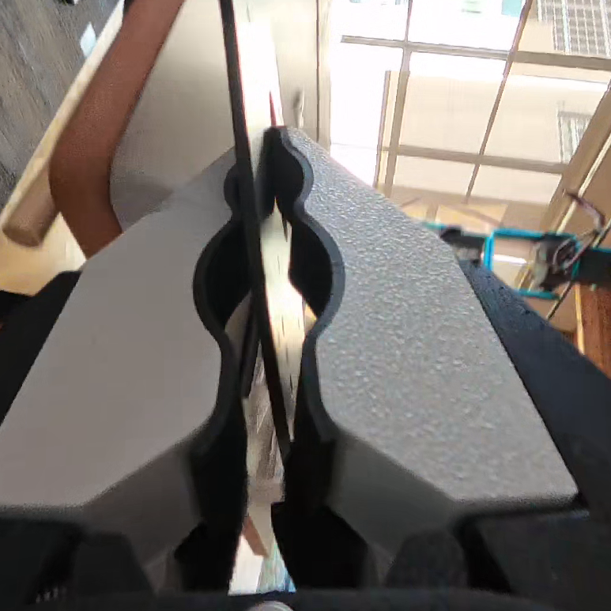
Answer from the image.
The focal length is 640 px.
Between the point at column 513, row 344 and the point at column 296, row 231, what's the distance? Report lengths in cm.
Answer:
3.8 cm.
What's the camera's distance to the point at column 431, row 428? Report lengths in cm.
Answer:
7.6 cm.
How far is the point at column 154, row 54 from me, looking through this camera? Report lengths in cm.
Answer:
32.3 cm.
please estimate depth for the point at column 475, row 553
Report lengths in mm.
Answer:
67 mm.
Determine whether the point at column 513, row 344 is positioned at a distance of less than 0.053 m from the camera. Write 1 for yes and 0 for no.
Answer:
0
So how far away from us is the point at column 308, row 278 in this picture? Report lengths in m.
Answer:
0.105 m.
